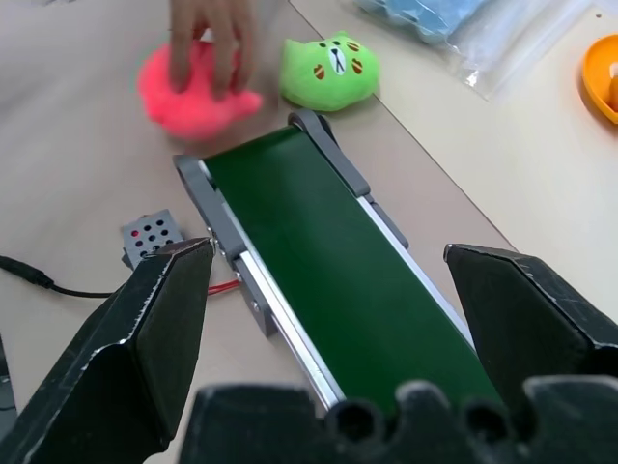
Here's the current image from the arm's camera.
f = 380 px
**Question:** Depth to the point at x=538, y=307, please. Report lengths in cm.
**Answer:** 6.7 cm

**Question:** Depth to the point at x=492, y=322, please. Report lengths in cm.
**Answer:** 8.1 cm

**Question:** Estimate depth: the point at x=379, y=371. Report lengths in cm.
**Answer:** 21.1 cm

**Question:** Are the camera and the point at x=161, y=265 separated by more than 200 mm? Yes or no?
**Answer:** No

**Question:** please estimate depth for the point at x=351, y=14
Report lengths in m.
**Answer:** 0.492 m

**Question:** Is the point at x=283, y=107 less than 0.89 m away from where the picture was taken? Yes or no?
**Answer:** Yes

